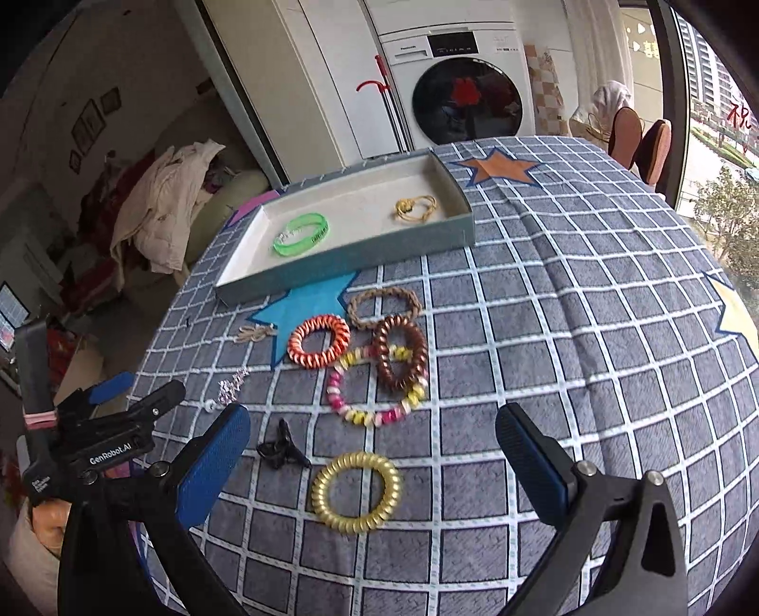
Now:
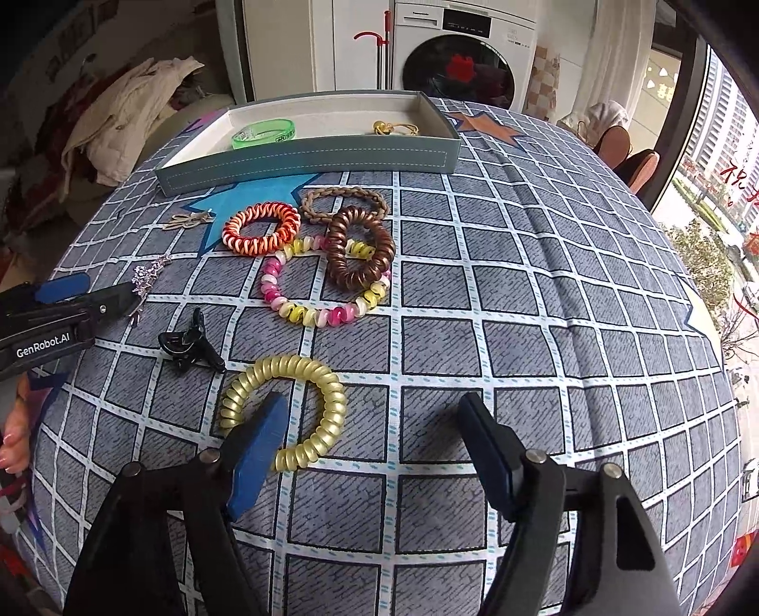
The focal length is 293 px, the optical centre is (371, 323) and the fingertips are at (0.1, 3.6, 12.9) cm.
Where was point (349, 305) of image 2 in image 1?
[398, 406]
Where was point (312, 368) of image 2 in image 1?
[375, 459]
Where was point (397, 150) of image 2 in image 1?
[421, 238]
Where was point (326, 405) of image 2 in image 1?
[386, 486]
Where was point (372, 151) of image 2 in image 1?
[400, 244]
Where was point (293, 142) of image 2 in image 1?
[331, 250]
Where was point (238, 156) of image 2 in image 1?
[286, 267]
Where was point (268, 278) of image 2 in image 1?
[332, 389]
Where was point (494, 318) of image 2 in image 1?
[516, 396]
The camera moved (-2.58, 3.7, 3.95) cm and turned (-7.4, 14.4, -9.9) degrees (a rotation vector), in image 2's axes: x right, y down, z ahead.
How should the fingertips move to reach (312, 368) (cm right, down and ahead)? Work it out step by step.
In image 1: (375, 459)
Lens distortion: too large to triangulate
Estimated depth ≈ 12.5 cm
Right of the camera = (x − centre x) × depth ÷ focal length = (312 − 371) × 12.5 ÷ 293 = -2.5 cm
Down from the camera = (y − centre y) × depth ÷ focal length = (368 − 323) × 12.5 ÷ 293 = 1.9 cm
Offset = (right, down, depth) − fingertips = (-2.5, 1.9, 12.5) − (0.1, 3.6, 12.9) = (-2.6, -1.7, -0.4) cm
If I closed now, would that point be between the fingertips? maybe
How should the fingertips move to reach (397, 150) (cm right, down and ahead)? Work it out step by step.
In image 1: (421, 238)
Lens distortion: too large to triangulate
Estimated depth ≈ 21.2 cm
Right of the camera ≈ 2.1 cm
Down from the camera ≈ -14.4 cm
Offset = (right, down, depth) − fingertips = (2.1, -14.4, 21.2) − (0.1, 3.6, 12.9) = (2.0, -18.0, 8.3) cm
If I closed now, would that point be between the fingertips? no
